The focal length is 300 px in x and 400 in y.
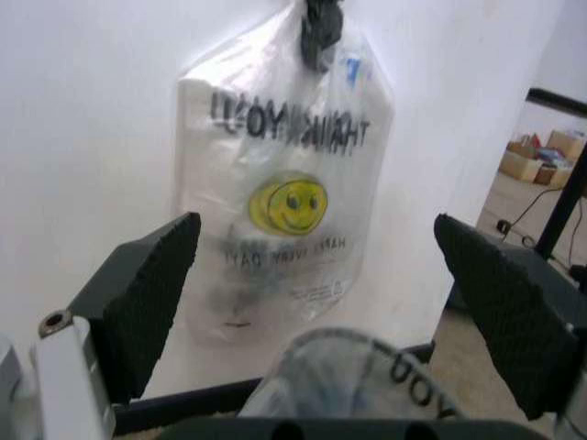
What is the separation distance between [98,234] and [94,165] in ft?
0.230

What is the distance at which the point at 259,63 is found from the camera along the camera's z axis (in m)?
0.369

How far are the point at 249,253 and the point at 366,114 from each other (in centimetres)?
23.8

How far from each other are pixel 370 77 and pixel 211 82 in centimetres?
23.1

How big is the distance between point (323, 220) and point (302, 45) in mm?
193

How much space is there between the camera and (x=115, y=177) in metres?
0.368

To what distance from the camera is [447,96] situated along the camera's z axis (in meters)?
0.530

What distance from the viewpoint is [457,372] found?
2.712ft

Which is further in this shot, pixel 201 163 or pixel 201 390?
pixel 201 390

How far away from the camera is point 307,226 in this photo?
448 mm

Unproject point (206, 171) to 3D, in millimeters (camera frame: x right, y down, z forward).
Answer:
(-112, -50, 385)

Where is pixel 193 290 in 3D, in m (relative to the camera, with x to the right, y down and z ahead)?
(-0.142, 0.072, 0.425)

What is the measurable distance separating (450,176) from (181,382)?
1.957 feet

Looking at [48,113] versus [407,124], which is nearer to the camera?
[48,113]

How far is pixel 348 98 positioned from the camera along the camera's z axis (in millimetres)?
435

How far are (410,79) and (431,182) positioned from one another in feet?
0.579

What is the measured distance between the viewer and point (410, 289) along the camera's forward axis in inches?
27.01

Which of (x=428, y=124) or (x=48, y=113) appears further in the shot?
(x=428, y=124)

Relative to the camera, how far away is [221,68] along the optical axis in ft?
1.182

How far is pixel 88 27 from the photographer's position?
0.310m

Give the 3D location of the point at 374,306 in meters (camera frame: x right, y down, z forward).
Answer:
(0.178, 0.137, 0.655)
